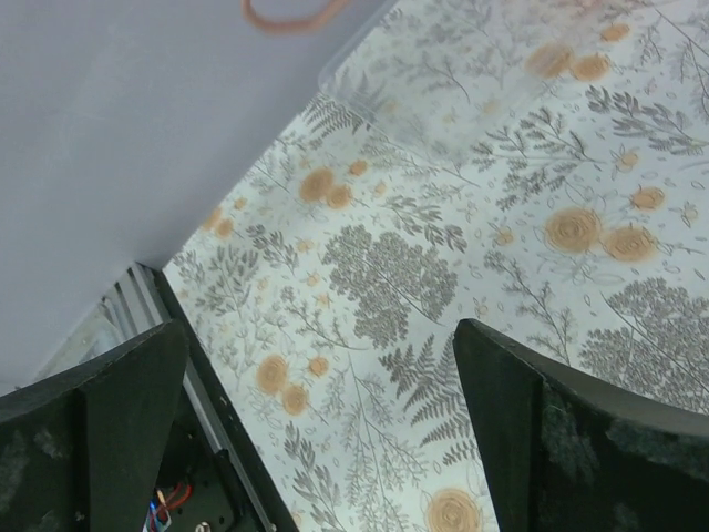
Could you tell me how far apart pixel (325, 350) and pixel (520, 501) really are? Measure in centimeters. Roughly is fine. Say it as you would aloud.
Answer: thirty-six centimetres
Could you tell me how far apart pixel (368, 78) and pixel (105, 384) really are? Measure in centimeters. Roughly is fine. Say it as you would aloud.
Answer: fifty-six centimetres
Could you tell me how far apart pixel (59, 382) and pixel (528, 22) really are? Measure in centimeters. Roughly is fine. Say it as you would aloud.
Answer: fifty-four centimetres
Ranking pixel (59, 382) and pixel (528, 22) by distance from the camera, which comes out farther?
Answer: pixel (528, 22)
Looking at this photo, what's the depth of pixel (368, 78)? Measure in centimeters. Roughly is fine. Say it as you would aloud.
Answer: fifty-nine centimetres
